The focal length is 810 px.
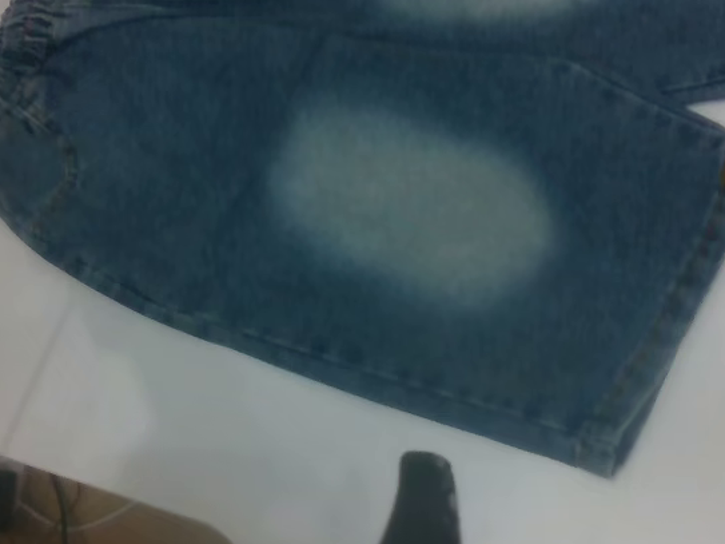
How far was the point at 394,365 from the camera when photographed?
44.3 cm

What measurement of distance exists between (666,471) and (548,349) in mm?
80

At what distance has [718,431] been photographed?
39.1 centimetres

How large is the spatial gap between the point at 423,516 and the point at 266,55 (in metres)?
0.453

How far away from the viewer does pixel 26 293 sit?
528mm

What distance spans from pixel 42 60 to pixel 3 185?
91 mm

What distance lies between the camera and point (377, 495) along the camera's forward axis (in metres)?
0.428

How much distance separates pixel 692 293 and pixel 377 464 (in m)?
0.183

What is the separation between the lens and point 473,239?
453 mm

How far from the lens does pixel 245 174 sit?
50.1cm

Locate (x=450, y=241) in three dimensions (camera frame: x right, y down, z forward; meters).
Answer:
(0.049, -0.017, 0.457)

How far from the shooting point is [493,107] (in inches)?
18.52

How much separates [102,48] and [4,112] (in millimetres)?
79

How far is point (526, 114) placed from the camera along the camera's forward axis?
464 mm

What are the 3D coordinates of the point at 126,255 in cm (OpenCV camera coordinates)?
(-14.6, -1.0, 50.1)

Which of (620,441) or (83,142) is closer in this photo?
(620,441)

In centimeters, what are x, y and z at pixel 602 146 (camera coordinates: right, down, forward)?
(13.0, -6.8, 44.8)

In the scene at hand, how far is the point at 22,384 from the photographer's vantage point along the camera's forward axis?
0.507m

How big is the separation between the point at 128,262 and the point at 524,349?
24.5 centimetres
